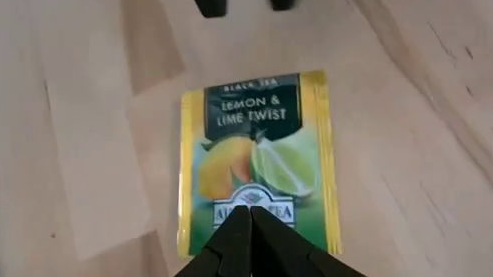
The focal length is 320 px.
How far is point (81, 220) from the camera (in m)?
0.159
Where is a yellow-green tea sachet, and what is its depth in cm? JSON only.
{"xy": [258, 162], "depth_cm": 13.3}
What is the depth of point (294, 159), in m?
0.130
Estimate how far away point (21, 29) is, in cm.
21.4
